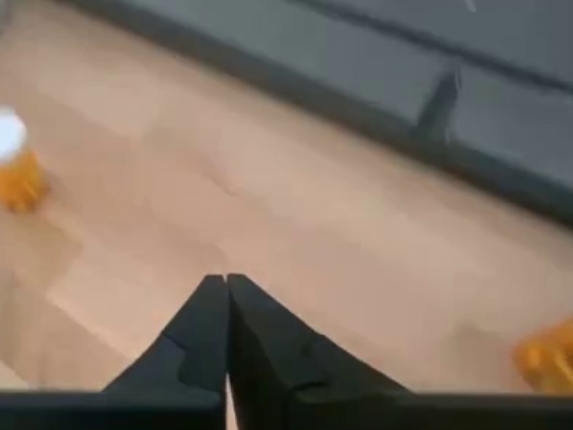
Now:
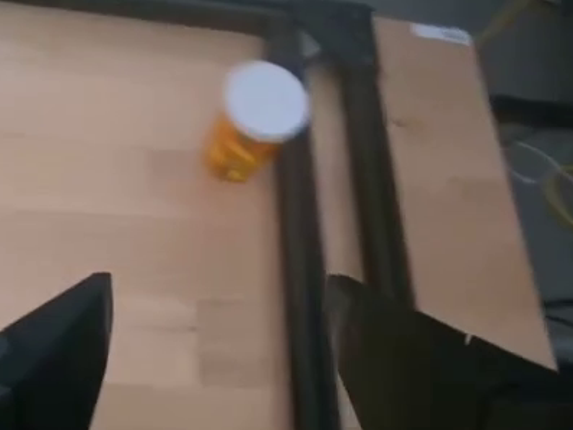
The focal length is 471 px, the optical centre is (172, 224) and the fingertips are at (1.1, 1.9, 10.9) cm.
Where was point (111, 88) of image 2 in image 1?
[442, 248]
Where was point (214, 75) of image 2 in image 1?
[556, 278]
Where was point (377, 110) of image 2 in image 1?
out of view
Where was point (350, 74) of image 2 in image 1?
out of view
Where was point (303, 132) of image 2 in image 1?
out of view
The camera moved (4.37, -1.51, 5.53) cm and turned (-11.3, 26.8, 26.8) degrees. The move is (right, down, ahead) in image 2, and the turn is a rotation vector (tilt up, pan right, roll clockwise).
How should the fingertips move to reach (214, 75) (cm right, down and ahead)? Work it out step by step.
Match in image 1: (556, 278)
Lens distortion: too large to triangulate
Depth ≈ 32.4 cm
Right of the camera = (x - centre x) * depth / focal length = (214 - 172) * 32.4 / 471 = 2.9 cm
Down from the camera = (y - centre y) * depth / focal length = (75 - 224) * 32.4 / 471 = -10.2 cm
Offset = (right, down, depth) - fingertips = (2.9, -10.2, 32.4) - (1.1, 1.9, 10.9) = (1.8, -12.1, 21.5) cm
Between the fingers? no
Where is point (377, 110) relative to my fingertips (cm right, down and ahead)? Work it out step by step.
Match in image 1: out of view, so can't triangulate
Depth ≈ 31.7 cm
Right of the camera ≈ 13.9 cm
Down from the camera ≈ -7.8 cm
Offset = (right, down, depth) - fingertips = (13.9, -7.8, 31.7) - (1.1, 1.9, 10.9) = (12.8, -9.7, 20.8) cm
Between the fingers? no
